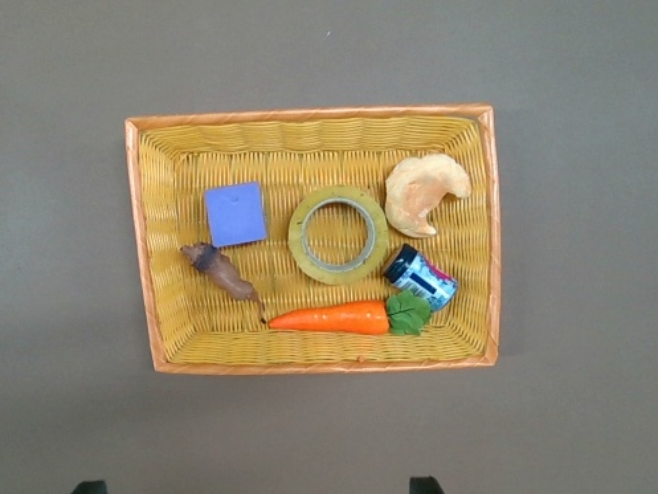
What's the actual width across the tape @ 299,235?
About 11.2 cm
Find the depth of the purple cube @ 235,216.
About 55.8 cm
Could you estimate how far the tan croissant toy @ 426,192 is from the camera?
About 56.0 cm
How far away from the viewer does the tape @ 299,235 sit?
About 57.6 cm
